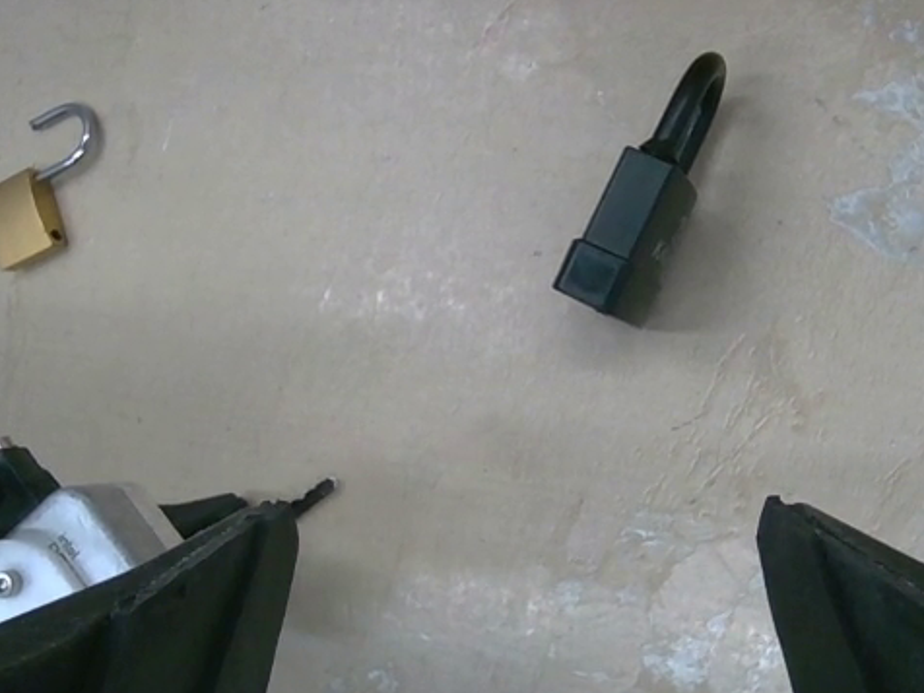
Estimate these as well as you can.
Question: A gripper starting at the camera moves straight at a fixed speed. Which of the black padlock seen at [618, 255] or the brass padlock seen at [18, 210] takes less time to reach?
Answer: the black padlock

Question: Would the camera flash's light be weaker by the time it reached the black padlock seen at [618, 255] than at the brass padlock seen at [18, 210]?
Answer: no

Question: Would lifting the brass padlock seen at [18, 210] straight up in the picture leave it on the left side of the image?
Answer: yes

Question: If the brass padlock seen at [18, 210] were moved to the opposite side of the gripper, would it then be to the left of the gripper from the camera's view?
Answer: no

